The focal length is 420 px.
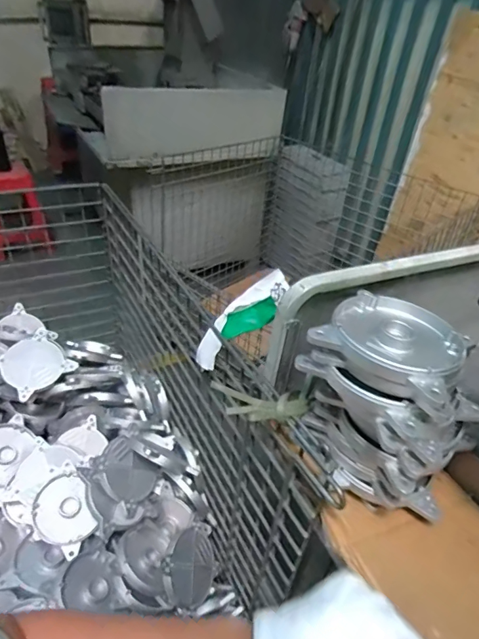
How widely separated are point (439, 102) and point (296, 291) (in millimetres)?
1540

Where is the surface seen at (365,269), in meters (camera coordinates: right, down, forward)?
(0.168, -0.067, 0.558)

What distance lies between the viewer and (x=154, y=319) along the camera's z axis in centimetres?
104.2

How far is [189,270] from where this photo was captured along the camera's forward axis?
6.488ft

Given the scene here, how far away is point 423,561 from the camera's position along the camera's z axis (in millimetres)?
483

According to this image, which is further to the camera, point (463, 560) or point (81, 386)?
point (81, 386)

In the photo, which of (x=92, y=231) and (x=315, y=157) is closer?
(x=92, y=231)

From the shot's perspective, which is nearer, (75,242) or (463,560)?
(463,560)

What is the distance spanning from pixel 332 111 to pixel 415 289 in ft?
6.35

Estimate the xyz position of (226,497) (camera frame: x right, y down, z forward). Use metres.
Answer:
(-0.025, 0.350, 0.820)

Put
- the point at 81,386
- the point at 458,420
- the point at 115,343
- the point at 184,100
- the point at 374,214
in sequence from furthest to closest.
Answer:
the point at 374,214, the point at 184,100, the point at 115,343, the point at 81,386, the point at 458,420

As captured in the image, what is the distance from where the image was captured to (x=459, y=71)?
152.7cm

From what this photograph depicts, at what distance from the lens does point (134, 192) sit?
191.5 cm

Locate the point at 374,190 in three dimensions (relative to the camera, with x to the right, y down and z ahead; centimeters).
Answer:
(67.6, -64.2, 208.6)

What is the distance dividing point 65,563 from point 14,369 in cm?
45.4

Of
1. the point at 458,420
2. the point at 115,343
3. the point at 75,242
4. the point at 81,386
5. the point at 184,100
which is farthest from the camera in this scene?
the point at 184,100

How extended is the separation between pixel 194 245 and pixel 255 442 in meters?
1.40

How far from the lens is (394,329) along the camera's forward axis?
46.7 centimetres

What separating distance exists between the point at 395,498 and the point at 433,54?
184.4 centimetres

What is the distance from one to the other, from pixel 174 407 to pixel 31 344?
39.0 centimetres

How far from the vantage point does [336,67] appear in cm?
217.0

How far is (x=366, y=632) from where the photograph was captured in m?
0.30

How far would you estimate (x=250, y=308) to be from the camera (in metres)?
0.67
